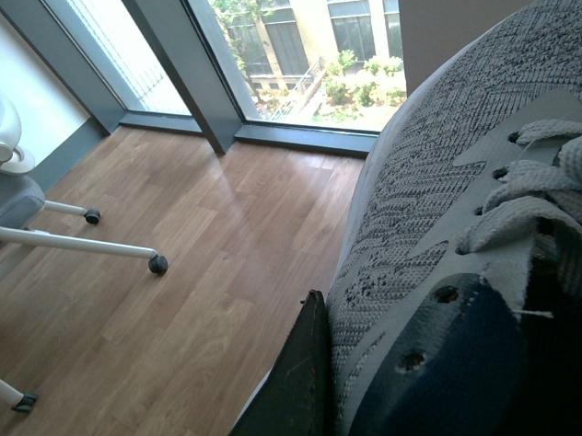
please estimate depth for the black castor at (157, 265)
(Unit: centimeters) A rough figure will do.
about 115 cm

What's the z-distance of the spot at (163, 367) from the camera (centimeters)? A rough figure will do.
about 94 cm

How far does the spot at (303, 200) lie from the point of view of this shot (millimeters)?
about 1171 mm

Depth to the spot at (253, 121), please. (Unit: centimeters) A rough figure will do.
about 151 cm

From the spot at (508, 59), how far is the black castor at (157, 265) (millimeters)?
about 1155 mm

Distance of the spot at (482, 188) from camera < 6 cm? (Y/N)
N

